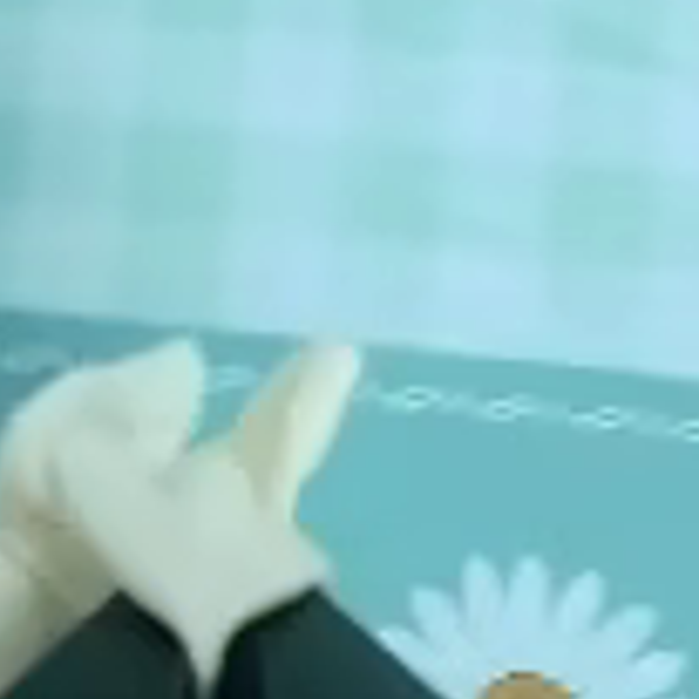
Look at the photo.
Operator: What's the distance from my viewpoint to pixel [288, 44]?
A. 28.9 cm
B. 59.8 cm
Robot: B
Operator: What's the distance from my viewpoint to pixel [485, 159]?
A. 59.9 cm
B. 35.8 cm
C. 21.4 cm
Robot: A
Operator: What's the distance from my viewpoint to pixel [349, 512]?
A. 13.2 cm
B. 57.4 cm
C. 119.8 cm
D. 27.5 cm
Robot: B
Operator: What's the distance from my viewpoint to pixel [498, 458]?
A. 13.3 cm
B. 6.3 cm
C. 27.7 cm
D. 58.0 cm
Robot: D
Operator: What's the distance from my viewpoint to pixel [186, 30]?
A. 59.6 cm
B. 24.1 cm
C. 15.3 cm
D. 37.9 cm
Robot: A
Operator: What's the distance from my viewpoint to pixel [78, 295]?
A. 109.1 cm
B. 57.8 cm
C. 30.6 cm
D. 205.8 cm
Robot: B
